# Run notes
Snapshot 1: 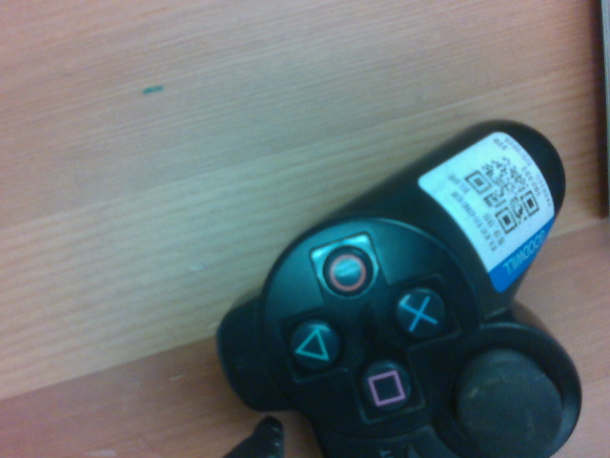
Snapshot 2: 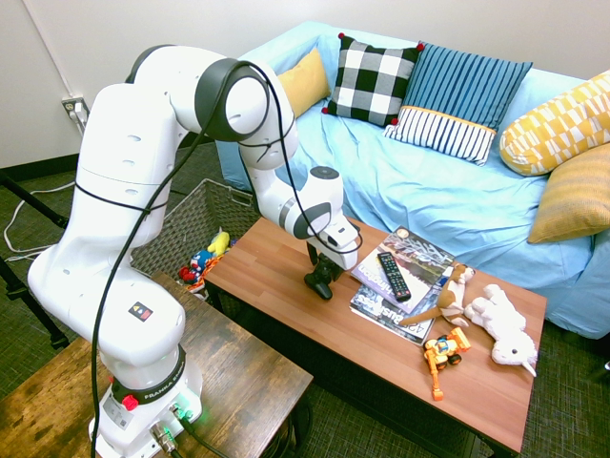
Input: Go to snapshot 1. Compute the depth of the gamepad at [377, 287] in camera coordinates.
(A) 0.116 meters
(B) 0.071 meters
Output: A
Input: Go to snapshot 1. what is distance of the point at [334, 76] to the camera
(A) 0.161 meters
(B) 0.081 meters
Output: A
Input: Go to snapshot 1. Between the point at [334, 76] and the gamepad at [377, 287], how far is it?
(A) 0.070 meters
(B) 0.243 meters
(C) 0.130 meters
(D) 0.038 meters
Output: A
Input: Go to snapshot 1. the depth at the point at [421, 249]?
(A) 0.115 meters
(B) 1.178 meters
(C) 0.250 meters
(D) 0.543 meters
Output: A
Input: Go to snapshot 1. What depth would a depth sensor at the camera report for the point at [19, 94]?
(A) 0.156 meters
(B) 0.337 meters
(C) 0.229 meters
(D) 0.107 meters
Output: A
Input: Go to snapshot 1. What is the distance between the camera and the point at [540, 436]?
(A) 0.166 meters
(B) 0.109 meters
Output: B
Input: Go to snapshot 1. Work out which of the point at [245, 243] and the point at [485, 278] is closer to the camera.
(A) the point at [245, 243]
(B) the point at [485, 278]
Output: B
